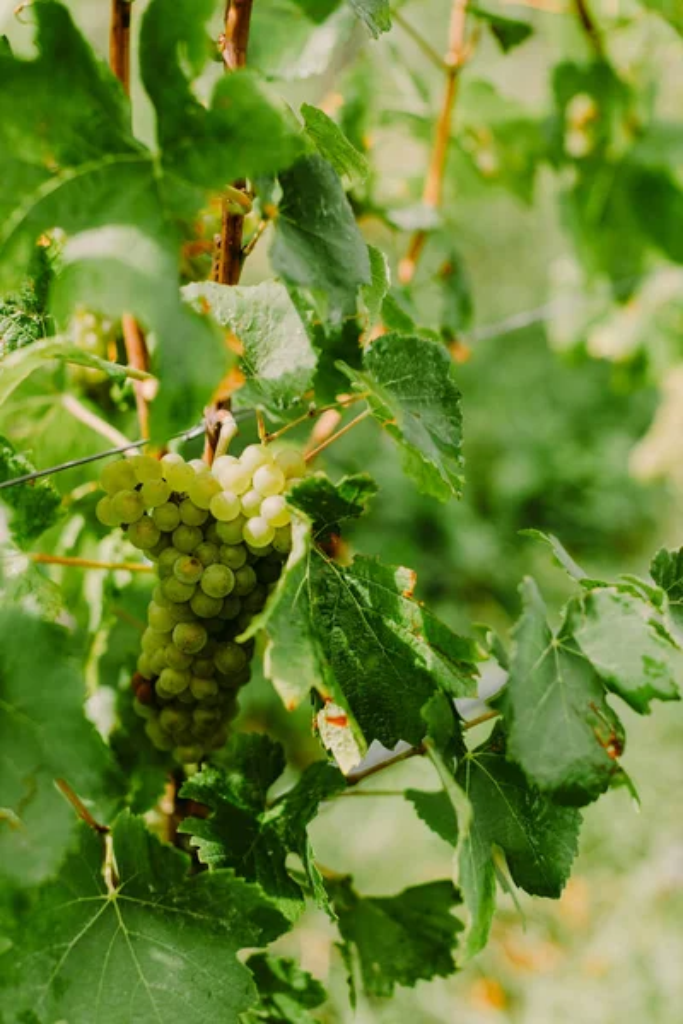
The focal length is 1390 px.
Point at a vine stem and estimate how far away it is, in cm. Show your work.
Position in the image: (89, 562)
Edges: (28, 555), (152, 569)
Size in the image = sqrt((152 - 28)^2 + (569 - 555)^2) = 125 px
Real size: about 6.3 cm
Depth = focal length * real size / size in the image = 1390 * 6.3 / 125 = 70.1 cm
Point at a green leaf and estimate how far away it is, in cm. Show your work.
Position in the image: (559, 710)
Edges: (525, 581), (583, 802)
Size in the image = sqrt((583 - 525)^2 + (802 - 581)^2) = 228 px
Real size: about 9.6 cm
Depth = focal length * real size / size in the image = 1390 * 9.6 / 228 = 58.5 cm
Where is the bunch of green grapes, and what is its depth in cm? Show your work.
Position in the image: (200, 579)
Edges: (183, 760), (221, 456)
Size in the image = sqrt((221 - 183)^2 + (760 - 456)^2) = 306 px
Real size: about 14.1 cm
Depth = focal length * real size / size in the image = 1390 * 14.1 / 306 = 64.0 cm
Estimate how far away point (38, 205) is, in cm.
53.7
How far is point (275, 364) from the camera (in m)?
0.608
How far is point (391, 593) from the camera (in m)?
0.615
